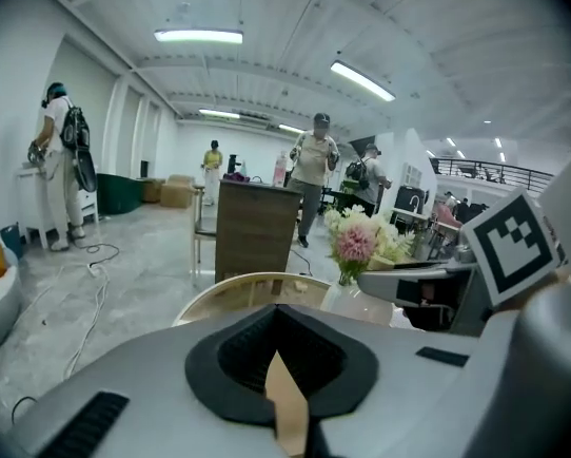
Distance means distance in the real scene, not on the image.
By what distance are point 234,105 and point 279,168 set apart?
4.010 metres

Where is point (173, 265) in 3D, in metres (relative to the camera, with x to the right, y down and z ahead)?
(-0.933, 0.312, 1.135)

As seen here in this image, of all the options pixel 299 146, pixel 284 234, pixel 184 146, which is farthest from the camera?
pixel 184 146

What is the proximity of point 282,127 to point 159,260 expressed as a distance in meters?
4.628

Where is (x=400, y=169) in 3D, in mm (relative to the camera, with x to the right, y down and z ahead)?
(2542, -1281, 2971)

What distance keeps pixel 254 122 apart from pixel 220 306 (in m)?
5.247

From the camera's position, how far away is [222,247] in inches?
33.99

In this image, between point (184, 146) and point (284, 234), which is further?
point (184, 146)

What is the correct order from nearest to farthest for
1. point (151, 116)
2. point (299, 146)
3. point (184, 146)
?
point (299, 146) < point (151, 116) < point (184, 146)

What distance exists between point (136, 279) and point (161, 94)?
435.2cm

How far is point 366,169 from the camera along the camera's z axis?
2108 millimetres

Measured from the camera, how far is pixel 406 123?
263.0 cm

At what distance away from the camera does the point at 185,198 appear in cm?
282.0

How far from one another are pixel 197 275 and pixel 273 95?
3.964m

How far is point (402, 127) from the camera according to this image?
8.909 ft

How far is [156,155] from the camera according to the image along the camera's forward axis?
3.235 m

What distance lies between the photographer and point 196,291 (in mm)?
943

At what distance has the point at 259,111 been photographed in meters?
3.583

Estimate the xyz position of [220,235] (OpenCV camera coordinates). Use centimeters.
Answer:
(-35.9, 3.9, 84.0)

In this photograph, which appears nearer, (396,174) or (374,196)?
(374,196)

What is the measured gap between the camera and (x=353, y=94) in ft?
8.070

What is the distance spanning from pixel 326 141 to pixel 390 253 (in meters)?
1.845

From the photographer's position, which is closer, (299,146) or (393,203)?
(299,146)
